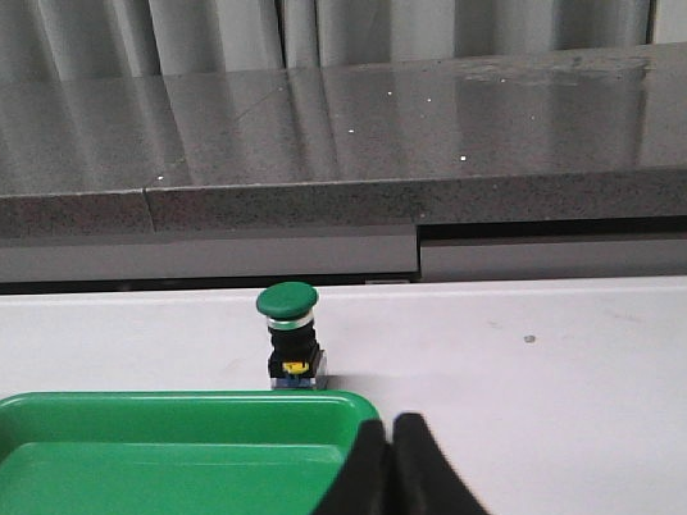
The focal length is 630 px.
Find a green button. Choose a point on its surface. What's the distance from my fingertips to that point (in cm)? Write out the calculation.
Where the fingertips would meet: at (401, 465), depth ≈ 11.7 cm
Green button: at (289, 300), depth ≈ 38.4 cm
Forward = object depth - fingertip depth = 38.4 - 11.7 = 26.7 cm
Right of the fingertips ≈ -6.2 cm
Down from the fingertips ≈ -2.7 cm
Straight-line distance = sqrt(forward^2 + right^2 + down^2) = sqrt(26.7^2 + (-6.2)^2 + (-2.7)^2) = 27.5 cm
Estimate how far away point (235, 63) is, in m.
1.045
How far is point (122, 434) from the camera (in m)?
0.394
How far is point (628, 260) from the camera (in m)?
0.536
